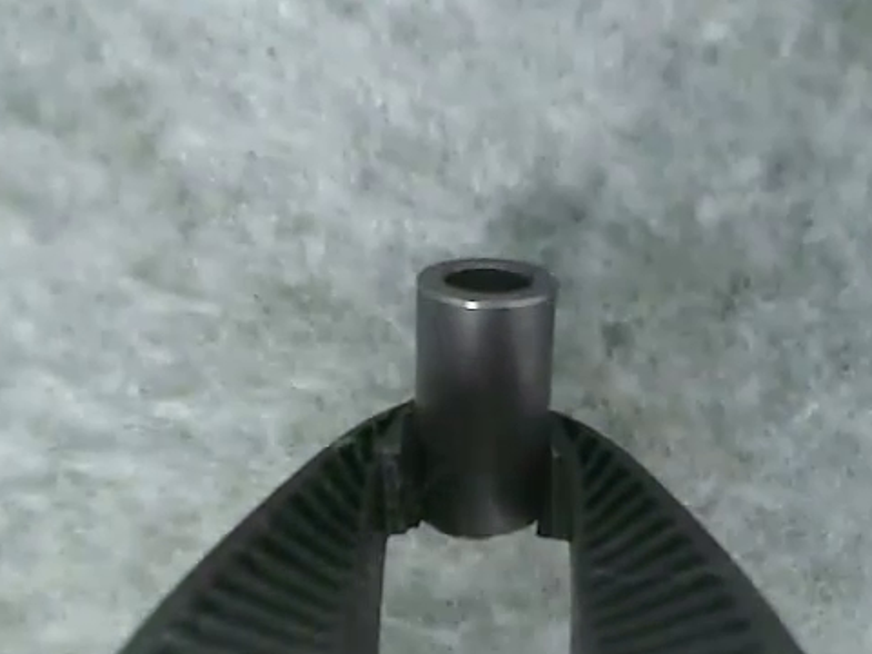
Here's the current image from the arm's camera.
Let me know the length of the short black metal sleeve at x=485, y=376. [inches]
1.6 in

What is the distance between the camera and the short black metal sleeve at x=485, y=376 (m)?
0.111 m

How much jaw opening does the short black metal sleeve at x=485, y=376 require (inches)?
0.8 in

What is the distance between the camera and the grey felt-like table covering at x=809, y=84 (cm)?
13.4 cm

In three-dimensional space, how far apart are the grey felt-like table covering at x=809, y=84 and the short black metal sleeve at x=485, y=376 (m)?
0.073 m

